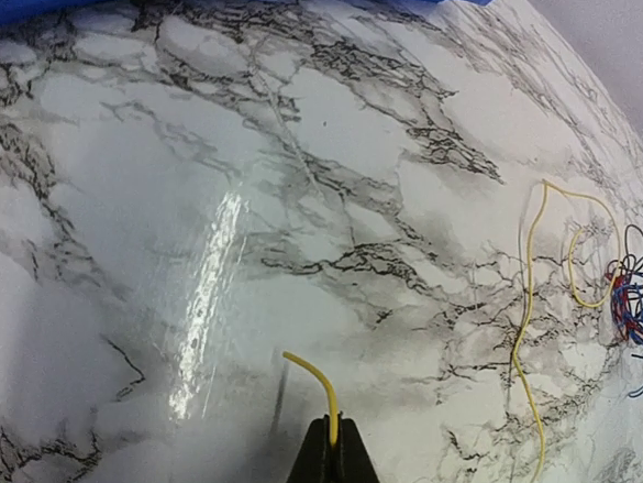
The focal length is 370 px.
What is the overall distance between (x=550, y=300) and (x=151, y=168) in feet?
0.684

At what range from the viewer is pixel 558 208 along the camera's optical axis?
0.215 metres

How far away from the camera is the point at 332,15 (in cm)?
16.1

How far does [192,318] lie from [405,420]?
84 mm

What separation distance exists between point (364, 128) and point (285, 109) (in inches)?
1.39

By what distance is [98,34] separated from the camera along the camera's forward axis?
0.106 metres

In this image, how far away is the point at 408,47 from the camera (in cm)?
18.1

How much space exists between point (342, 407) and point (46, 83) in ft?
0.489

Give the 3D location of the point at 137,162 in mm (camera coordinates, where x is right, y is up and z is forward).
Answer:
(-57, 25, 105)

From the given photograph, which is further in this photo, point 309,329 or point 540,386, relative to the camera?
point 540,386

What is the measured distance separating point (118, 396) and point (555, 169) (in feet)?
0.924

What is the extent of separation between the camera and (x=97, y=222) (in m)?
0.095

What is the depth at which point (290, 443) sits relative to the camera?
0.104m

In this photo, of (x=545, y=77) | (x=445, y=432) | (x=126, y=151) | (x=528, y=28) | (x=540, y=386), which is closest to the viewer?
(x=126, y=151)

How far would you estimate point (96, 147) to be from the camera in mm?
99

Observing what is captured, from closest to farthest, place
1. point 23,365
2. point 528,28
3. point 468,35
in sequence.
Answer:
point 23,365 → point 468,35 → point 528,28

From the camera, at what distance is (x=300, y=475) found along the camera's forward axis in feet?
0.213

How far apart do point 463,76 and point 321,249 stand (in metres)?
0.152

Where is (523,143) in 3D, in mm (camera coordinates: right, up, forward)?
(132, 64, 212)

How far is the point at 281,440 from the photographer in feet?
0.338

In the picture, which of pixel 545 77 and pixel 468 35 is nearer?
pixel 468 35

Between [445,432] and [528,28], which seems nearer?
[445,432]

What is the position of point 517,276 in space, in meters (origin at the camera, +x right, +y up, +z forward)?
(0.101, -0.018, 0.173)
